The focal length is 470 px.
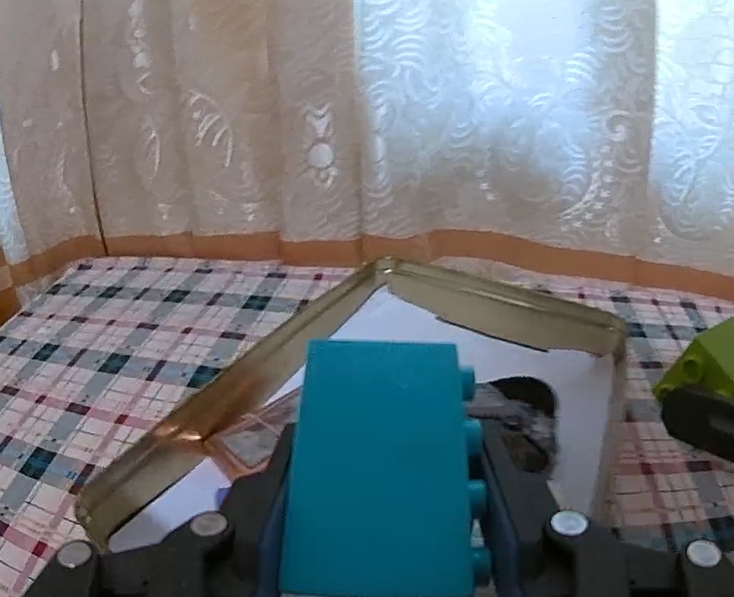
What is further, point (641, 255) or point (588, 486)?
point (641, 255)

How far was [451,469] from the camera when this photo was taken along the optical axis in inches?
3.60

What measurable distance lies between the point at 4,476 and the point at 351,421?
26.7cm

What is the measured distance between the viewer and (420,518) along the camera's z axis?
0.084 metres

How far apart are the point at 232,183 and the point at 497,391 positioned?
331mm

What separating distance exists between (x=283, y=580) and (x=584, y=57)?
0.413 m

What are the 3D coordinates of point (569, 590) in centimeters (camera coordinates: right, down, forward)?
(3.2, 4.7, 5.8)

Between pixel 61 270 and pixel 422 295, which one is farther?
pixel 61 270

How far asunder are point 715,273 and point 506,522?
0.487m

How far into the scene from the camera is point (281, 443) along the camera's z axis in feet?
0.328

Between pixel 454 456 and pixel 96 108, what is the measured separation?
1.615ft

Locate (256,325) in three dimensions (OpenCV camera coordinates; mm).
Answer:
(-90, 21, 370)

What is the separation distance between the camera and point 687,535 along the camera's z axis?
7.20 inches

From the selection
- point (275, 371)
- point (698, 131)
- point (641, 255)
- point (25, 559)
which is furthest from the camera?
point (641, 255)

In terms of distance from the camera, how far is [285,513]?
0.281 ft

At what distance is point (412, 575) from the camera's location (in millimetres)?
76

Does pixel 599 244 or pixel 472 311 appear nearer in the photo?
pixel 472 311

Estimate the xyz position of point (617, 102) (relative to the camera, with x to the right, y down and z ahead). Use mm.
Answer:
(213, -172, 333)

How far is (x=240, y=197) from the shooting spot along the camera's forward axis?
449mm

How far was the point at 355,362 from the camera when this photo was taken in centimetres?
11.1

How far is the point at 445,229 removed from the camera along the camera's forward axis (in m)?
0.456

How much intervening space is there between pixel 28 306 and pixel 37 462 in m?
0.249

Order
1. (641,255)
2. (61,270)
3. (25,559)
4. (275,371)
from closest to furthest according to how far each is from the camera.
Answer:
1. (25,559)
2. (275,371)
3. (641,255)
4. (61,270)
